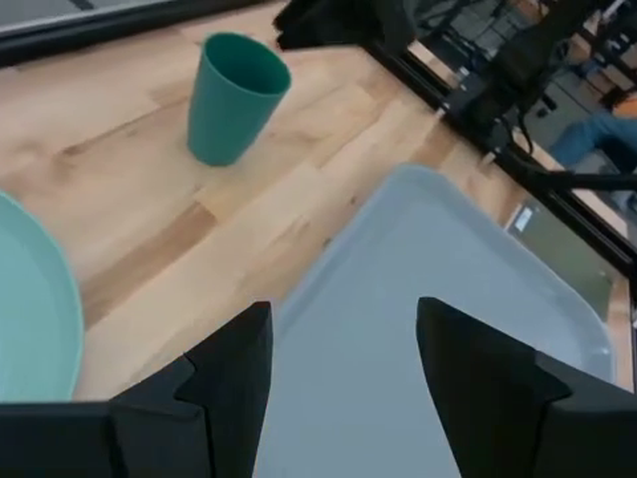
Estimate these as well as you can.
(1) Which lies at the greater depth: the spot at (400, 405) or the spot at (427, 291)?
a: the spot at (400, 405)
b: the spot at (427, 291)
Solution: b
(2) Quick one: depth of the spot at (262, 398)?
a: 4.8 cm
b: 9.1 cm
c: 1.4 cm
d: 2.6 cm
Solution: b
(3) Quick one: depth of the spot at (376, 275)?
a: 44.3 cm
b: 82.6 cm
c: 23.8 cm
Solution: a
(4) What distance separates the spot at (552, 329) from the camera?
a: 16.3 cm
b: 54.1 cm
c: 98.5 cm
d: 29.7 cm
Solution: b
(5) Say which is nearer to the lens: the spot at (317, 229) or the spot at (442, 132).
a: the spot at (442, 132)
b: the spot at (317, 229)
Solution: b
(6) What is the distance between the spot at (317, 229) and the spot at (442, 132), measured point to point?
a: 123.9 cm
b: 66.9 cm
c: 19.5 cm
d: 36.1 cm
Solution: d
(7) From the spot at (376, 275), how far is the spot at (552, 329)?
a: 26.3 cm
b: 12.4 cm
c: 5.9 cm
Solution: a
